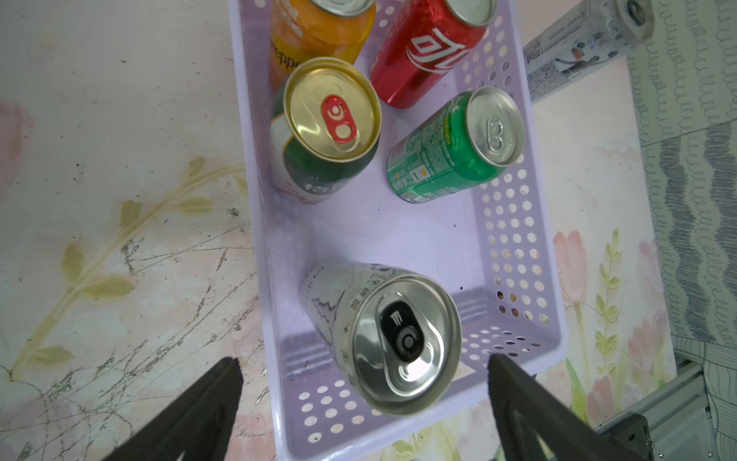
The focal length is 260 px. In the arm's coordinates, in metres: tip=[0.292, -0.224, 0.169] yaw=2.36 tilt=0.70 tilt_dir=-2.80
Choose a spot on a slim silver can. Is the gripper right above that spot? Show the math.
Slim silver can: at (398, 339)
Where the gripper would land: (357, 363)
Error right in the picture ~ 0.018 m
Error up in the picture ~ 0.008 m
Picture right, in the arm's axes = (cos(yaw), sin(yaw)) = (cos(2.36), sin(2.36)) = (-0.710, 0.704)
Picture up, in the arm's axes = (-sin(yaw), cos(yaw)) = (-0.704, -0.710)
Move = error right * picture right + error up * picture up = 0.018 * (-0.710, 0.704) + 0.008 * (-0.704, -0.710) = (-0.018, 0.007) m
Target = tip + move = (0.292, -0.224) + (-0.018, 0.007) = (0.274, -0.217) m
Length of the move = sqrt((-0.018)**2 + 0.007**2) = 0.019 m
Lined up (within 0.02 m)? 0.019 < 0.02, so yes
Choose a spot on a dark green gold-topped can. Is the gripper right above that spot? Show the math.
Dark green gold-topped can: at (332, 108)
Where the gripper would land: (357, 363)
Error right in the picture ~ -0.006 m
Error up in the picture ~ 0.115 m
Picture right, in the arm's axes = (cos(yaw), sin(yaw)) = (cos(2.36), sin(2.36)) = (-0.710, 0.704)
Picture up, in the arm's axes = (-sin(yaw), cos(yaw)) = (-0.704, -0.710)
Move = error right * picture right + error up * picture up = -0.006 * (-0.710, 0.704) + 0.115 * (-0.704, -0.710) = (-0.077, -0.086) m
Target = tip + move = (0.292, -0.224) + (-0.077, -0.086) = (0.215, -0.310) m
Length of the move = sqrt((-0.077)**2 + (-0.086)**2) = 0.115 m
Lined up (within 0.02 m)? 0.115 >= 0.02, so no
